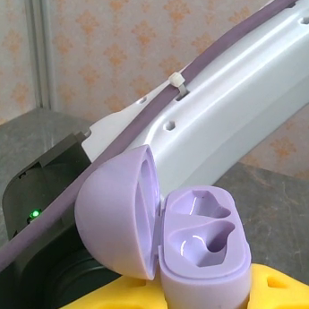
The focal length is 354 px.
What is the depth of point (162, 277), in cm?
7.2
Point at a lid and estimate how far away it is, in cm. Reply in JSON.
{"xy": [113, 222], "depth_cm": 6.8}
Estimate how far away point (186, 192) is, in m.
0.096
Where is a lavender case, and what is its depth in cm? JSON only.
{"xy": [207, 298], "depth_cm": 6.8}
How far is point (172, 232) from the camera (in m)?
0.078
